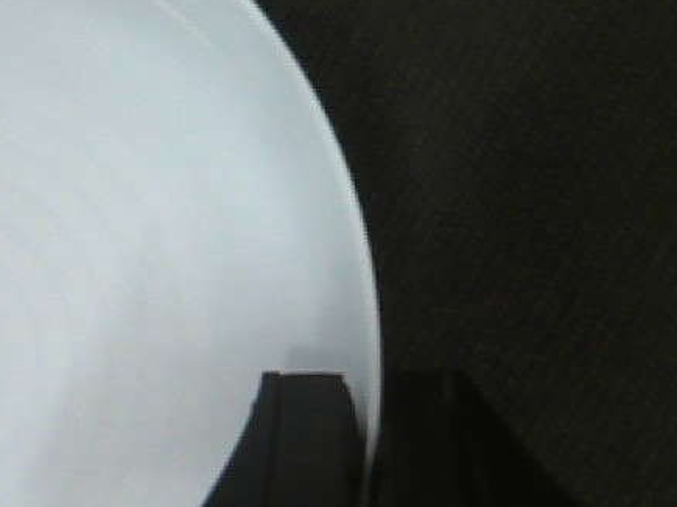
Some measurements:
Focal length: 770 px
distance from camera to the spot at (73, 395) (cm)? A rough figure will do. 15cm
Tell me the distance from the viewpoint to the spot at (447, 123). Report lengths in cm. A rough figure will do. 14cm
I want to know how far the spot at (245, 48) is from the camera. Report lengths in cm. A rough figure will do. 12cm
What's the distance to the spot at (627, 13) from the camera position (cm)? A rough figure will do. 14cm
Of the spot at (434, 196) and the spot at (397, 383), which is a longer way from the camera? the spot at (434, 196)
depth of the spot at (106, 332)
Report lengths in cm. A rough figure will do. 15cm
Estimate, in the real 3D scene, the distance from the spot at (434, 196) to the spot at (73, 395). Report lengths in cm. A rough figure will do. 8cm
